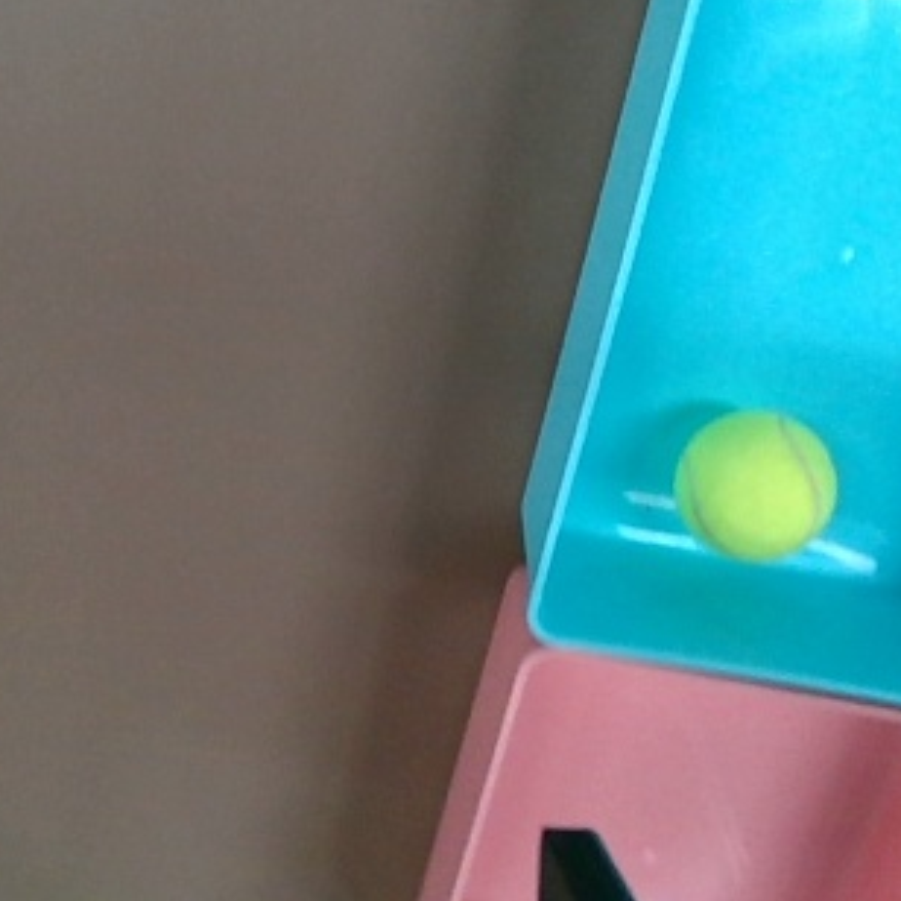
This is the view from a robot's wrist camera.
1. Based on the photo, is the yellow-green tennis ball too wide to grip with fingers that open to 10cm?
No.
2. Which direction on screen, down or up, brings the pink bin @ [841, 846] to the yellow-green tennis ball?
up
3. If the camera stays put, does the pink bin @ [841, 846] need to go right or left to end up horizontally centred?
left
